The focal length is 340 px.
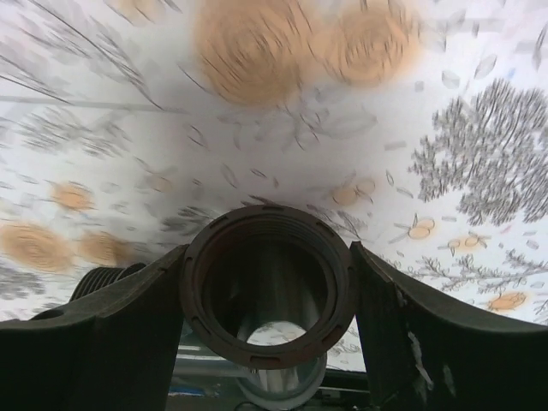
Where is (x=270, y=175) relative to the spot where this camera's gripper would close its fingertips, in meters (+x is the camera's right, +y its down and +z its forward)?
(-0.001, -0.035, 0.008)

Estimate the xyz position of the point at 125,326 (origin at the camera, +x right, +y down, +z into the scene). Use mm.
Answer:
(-37, 29, 82)

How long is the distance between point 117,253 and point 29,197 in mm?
53

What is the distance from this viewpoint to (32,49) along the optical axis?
124 mm

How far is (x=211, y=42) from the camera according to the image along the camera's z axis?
12.1 cm

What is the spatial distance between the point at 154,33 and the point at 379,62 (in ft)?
0.270

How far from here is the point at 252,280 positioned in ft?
0.578

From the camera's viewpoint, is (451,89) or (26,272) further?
(26,272)

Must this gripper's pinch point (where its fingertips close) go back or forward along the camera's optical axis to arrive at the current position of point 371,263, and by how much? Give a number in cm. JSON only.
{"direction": "back", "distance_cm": 3.1}

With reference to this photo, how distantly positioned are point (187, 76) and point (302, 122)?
0.159ft

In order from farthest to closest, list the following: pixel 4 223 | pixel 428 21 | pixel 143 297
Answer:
pixel 4 223, pixel 428 21, pixel 143 297

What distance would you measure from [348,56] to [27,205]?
17.2cm

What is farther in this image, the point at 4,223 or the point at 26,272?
the point at 26,272

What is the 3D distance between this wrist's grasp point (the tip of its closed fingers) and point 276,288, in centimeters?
4.2

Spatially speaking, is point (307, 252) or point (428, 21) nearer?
point (428, 21)

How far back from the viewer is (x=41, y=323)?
0.063 meters

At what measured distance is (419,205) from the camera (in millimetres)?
165

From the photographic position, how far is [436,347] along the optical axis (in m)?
0.069

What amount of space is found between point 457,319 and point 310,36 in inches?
3.97

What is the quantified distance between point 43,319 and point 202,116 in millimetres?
95

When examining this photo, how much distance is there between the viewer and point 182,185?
162 mm

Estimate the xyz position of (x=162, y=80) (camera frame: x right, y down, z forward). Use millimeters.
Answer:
(-44, -50, 130)

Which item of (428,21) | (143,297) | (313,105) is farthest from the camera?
(313,105)

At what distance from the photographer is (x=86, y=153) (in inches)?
6.01

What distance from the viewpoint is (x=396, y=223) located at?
0.566 ft

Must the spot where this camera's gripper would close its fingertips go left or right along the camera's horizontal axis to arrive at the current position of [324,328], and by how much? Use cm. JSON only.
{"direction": "right", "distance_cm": 1.9}

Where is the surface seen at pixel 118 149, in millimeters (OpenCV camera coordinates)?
(-70, -27, 151)
